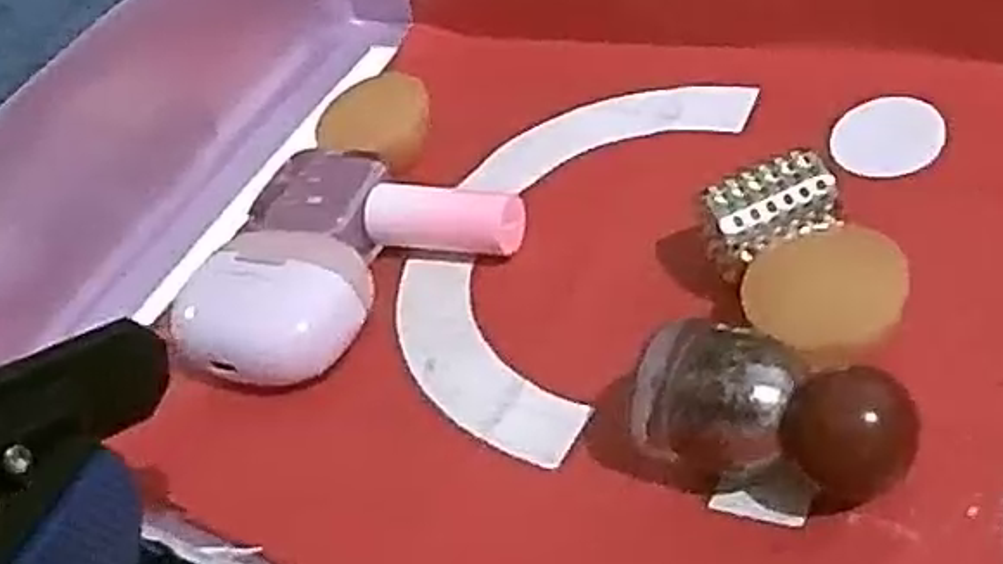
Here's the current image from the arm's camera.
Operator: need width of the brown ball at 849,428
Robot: 2.5 centimeters
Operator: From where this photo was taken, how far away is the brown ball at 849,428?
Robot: 18.9 centimeters
